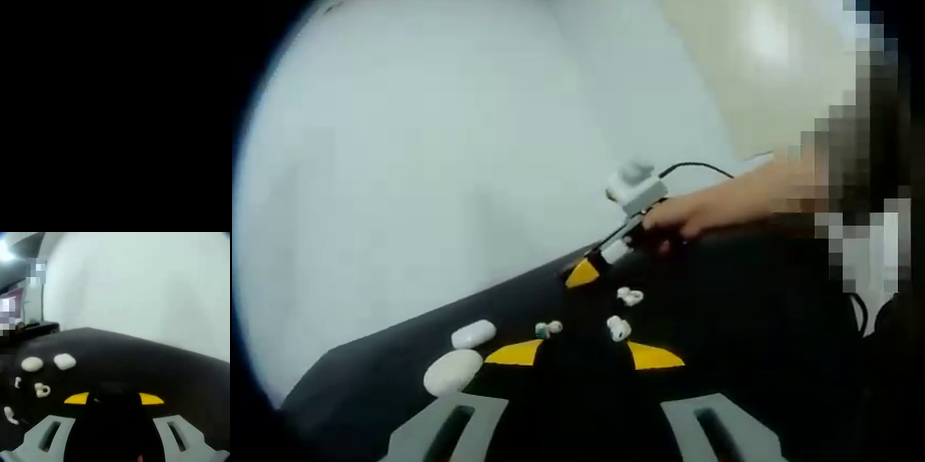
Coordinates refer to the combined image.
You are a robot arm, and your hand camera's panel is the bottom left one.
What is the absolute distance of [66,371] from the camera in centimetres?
20.1

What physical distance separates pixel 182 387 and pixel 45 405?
0.23 meters

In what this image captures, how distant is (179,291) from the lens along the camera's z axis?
28.4 centimetres

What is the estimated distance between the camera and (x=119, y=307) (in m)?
0.50

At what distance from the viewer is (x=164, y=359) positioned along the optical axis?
0.838 ft

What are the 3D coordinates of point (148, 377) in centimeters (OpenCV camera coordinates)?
(6.6, 6.0, 18.5)

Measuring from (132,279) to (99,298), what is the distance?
0.798 ft

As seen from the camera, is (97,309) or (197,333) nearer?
(197,333)

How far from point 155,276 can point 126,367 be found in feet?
1.26

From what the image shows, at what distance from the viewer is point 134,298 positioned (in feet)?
1.40

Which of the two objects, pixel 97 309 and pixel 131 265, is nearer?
pixel 131 265

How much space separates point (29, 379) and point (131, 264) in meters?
0.58

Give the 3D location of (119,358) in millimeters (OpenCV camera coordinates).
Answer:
(11, 30, 262)

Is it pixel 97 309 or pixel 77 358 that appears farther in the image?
pixel 97 309

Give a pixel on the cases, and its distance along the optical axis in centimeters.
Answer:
[32,363], 17.7 centimeters

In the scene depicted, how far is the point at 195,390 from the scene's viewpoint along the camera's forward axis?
0.13m

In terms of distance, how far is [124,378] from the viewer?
185 mm

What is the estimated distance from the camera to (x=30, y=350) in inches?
11.80
